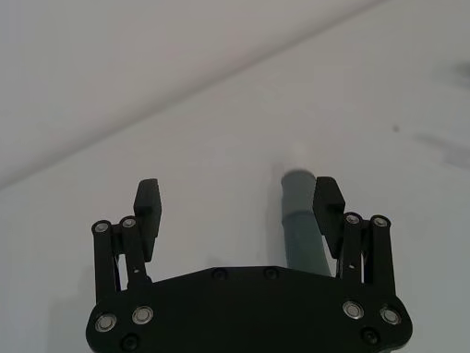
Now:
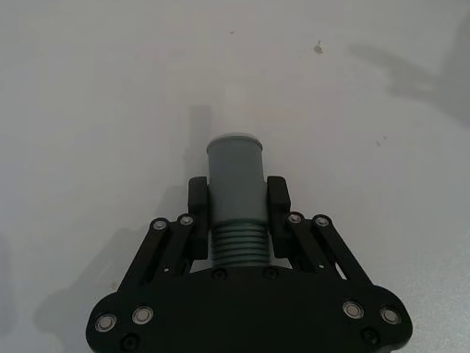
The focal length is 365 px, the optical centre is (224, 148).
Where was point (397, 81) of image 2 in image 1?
[454, 151]
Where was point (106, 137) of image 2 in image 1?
[251, 176]
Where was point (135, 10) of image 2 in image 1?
[268, 109]
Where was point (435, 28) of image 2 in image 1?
out of view
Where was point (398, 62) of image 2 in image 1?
[455, 139]
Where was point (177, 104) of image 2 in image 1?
[294, 161]
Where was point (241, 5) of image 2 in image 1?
[337, 105]
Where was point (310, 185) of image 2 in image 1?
[384, 211]
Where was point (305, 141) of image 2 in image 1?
[381, 186]
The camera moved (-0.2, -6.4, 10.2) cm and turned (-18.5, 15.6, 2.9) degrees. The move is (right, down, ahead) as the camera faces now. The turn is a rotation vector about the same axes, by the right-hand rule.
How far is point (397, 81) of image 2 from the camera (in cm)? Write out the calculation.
In image 1: (454, 151)
Lens distortion: small
Without the rotation = (454, 151) rotated by (18.5, -15.6, -2.9) degrees = (337, 27)
Disparity in x = 337 - 397 = -60 px
Pixels from centre = 337 - 224 = 113 px
Depth = (focal length × move right - pixels from centre × move ahead) / disparity = (365 × (-0.2) - 113 × 10.2) / (-60) = (-73 - 1152.6) / (-60) = -1225.6 / (-60) = 20.4 cm
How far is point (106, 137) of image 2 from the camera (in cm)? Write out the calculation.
In image 1: (251, 176)
Lens distortion: small
Without the rotation = (251, 176) rotated by (18.5, -15.6, -2.9) degrees = (147, 56)
Disparity in y = 56 - 137 = -81 px
Pixels from centre = 56 - 148 = -92 px
Depth = (focal length × move down - pixels from centre × move ahead) / disparity = (365 × (-6.4) - (-92) × 10.2) / (-81) = (-2336 - (-938.4)) / (-81) = -1397.6 / (-81) = 17.3 cm
